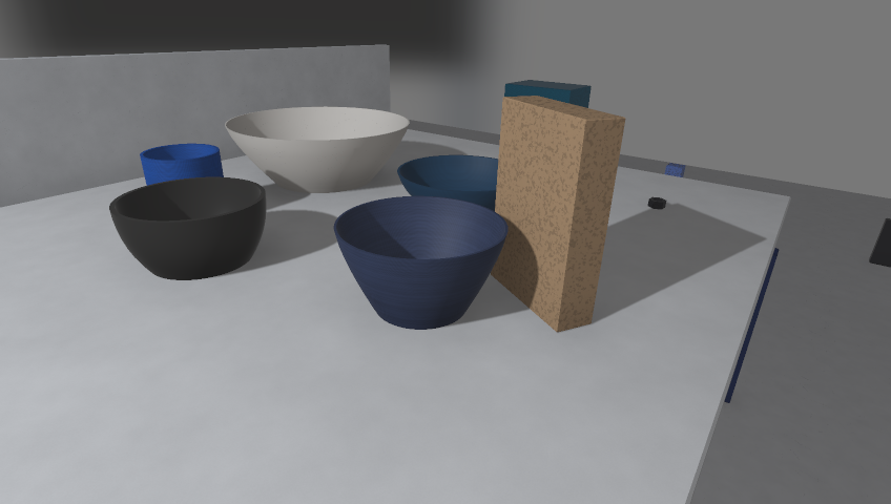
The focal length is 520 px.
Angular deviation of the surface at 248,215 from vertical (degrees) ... 3
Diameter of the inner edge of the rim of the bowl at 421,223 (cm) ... 13.2
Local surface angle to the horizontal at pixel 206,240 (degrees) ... 81
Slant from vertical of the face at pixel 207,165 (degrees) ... 0
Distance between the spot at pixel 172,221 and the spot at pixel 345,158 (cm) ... 26.0
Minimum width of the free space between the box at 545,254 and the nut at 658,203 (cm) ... 27.5
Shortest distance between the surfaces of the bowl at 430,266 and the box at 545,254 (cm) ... 1.4
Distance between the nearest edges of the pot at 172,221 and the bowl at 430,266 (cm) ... 10.0
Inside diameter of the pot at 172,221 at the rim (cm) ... 12.3
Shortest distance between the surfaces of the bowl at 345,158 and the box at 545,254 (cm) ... 24.9
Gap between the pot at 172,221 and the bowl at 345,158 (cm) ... 9.6
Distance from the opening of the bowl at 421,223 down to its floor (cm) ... 6.7
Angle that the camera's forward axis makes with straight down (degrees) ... 65
